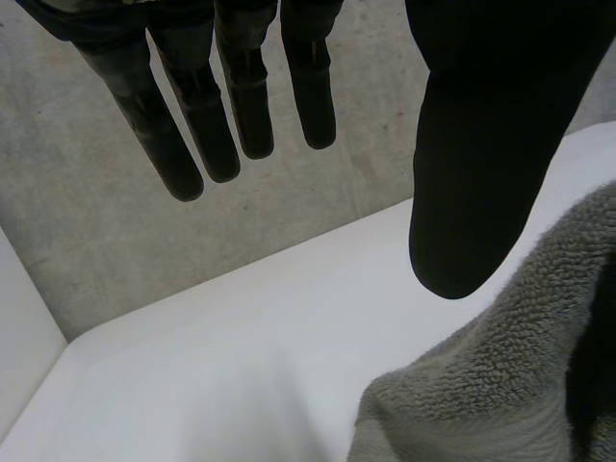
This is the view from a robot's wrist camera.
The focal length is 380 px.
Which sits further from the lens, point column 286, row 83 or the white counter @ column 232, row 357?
point column 286, row 83
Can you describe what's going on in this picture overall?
Black robotic fingers reach into view from the top, above a smooth white surface. A fuzzy grey cloth is at the lower right, and a mottled grey surface fills the background.
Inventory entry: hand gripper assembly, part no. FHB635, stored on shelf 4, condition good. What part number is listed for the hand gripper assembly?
FHB635
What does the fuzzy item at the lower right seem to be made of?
It seems to be made of a soft, looped fabric like terry cloth.
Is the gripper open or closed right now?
It looks open, with the thumb held apart from the other fingers.
